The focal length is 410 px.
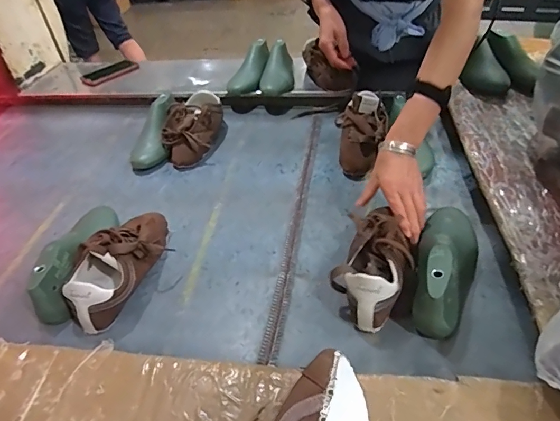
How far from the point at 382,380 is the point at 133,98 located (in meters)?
1.05

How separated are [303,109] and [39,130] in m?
0.71

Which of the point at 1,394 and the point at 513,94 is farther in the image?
the point at 513,94

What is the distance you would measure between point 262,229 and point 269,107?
467 millimetres

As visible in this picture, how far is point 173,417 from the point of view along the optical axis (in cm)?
45.5

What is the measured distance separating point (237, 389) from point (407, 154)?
44.3cm

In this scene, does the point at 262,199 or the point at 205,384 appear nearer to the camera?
the point at 205,384

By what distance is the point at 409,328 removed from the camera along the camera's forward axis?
0.56 meters

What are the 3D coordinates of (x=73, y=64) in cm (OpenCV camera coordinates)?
(-71.5, -50.3, 142.7)

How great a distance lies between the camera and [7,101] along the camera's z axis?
1.24 m

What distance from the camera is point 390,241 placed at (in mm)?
584

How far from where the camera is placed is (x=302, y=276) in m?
0.65

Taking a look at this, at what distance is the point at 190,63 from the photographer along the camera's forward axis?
1.34 metres

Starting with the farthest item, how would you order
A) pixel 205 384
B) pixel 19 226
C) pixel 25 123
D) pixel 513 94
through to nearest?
pixel 25 123, pixel 513 94, pixel 19 226, pixel 205 384

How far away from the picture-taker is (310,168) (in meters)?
0.88

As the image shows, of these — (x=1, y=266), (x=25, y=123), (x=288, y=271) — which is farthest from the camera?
(x=25, y=123)

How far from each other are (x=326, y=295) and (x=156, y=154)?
538 mm

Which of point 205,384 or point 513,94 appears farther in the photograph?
point 513,94

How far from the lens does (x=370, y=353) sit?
0.54m

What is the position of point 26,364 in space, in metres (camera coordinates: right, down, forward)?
(-0.322, 0.196, 0.524)

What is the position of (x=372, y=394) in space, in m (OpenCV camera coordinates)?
(0.101, 0.200, 0.448)

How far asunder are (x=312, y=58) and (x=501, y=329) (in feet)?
2.68

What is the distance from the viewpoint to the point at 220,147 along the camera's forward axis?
981 mm
